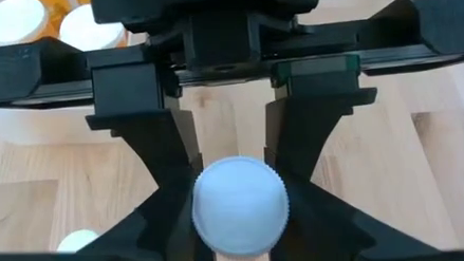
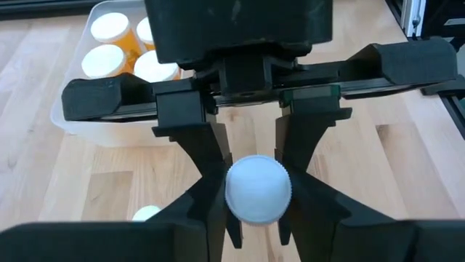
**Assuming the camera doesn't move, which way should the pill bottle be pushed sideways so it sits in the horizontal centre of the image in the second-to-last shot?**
right

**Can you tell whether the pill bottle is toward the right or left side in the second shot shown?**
left

